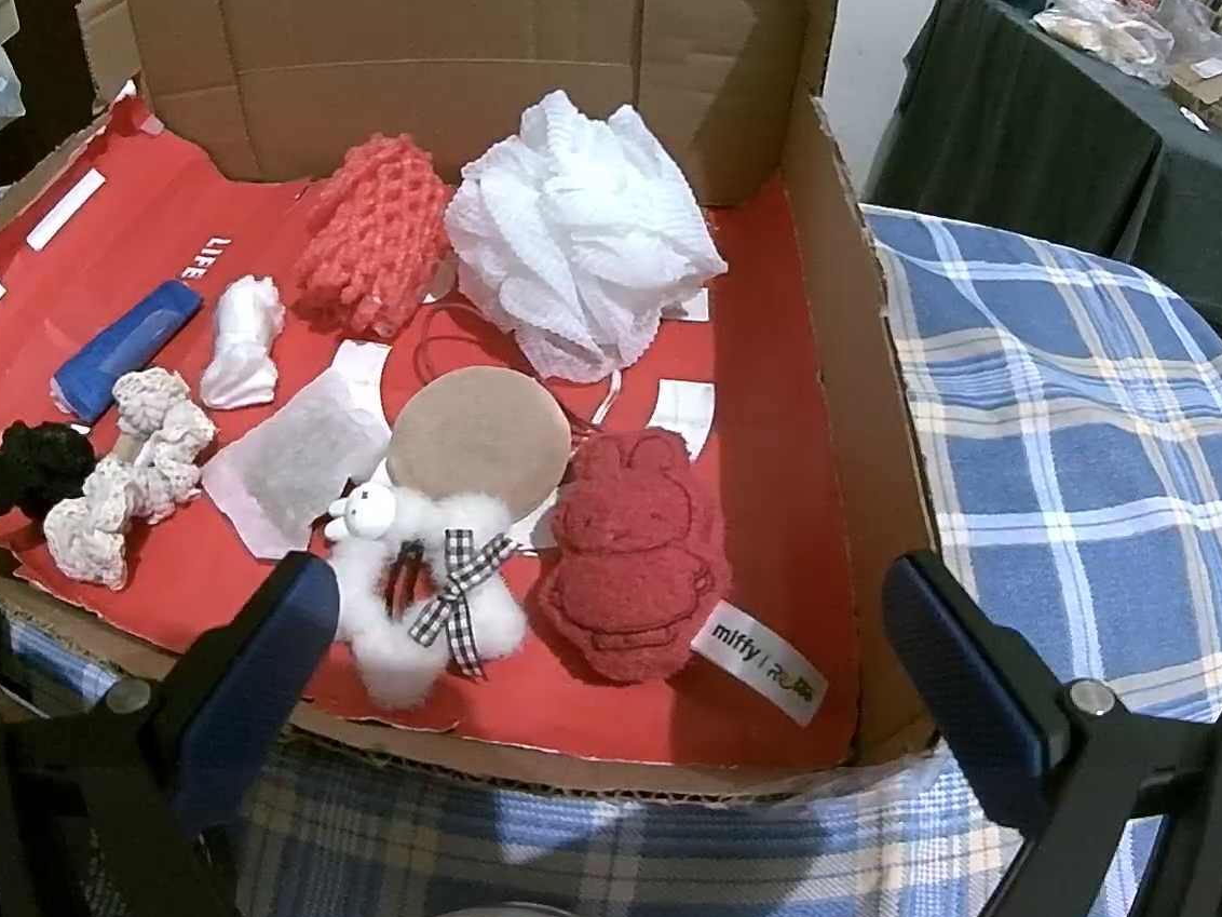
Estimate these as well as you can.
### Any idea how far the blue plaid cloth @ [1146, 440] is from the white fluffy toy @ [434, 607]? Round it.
Looks like 28 cm.

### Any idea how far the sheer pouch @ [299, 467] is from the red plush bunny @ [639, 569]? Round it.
Looks like 11 cm.

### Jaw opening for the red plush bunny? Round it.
The red plush bunny: about 4 cm.

